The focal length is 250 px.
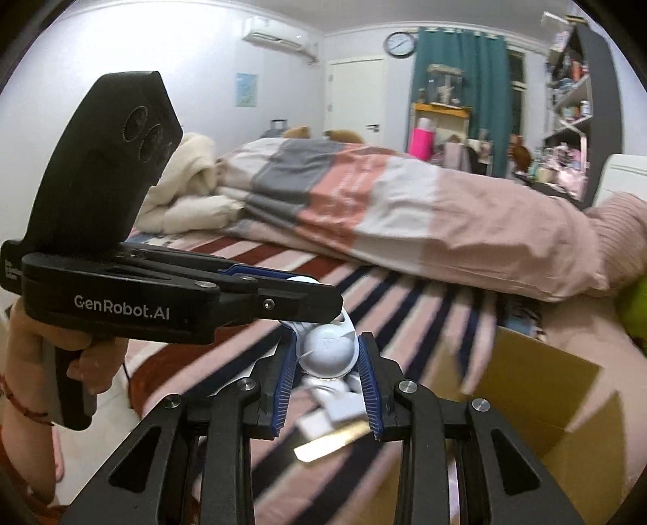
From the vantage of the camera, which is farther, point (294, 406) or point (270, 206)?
point (270, 206)

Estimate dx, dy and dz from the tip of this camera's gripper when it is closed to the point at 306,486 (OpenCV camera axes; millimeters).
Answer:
(-18, 182, 60)

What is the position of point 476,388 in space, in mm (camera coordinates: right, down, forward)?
(137, 101, 175)

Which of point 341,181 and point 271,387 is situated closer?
point 271,387

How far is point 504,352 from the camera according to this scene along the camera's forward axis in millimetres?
161

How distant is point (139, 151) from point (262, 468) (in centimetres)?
29.3

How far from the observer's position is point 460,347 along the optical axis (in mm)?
369

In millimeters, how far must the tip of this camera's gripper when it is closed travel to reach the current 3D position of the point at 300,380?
219

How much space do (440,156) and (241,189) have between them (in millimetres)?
2287

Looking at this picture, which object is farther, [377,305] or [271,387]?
[377,305]

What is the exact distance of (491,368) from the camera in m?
0.17

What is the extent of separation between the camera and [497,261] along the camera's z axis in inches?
16.21

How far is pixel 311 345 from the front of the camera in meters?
0.10

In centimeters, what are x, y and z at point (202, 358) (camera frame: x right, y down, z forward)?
(-17.9, 12.3, 32.7)

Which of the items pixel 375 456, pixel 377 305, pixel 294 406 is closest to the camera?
pixel 375 456

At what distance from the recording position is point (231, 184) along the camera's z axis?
2.394ft

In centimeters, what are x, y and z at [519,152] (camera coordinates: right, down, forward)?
(173.2, -108.4, 147.6)

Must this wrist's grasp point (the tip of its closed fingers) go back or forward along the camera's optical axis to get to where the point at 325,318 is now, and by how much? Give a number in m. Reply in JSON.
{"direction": "back", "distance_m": 0.022}

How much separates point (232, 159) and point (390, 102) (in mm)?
2712

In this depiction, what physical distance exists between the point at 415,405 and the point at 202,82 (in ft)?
8.93

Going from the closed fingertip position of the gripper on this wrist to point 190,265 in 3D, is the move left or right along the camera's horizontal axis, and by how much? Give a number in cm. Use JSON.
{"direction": "left", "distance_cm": 7.4}

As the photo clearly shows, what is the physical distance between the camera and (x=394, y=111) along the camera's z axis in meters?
2.49

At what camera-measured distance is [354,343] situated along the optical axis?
0.341 feet

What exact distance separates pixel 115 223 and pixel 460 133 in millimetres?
2942

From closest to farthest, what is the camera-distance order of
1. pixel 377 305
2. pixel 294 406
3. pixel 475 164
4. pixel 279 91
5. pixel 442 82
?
1. pixel 294 406
2. pixel 377 305
3. pixel 475 164
4. pixel 442 82
5. pixel 279 91

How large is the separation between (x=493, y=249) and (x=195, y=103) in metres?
2.55

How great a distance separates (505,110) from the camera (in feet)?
5.32
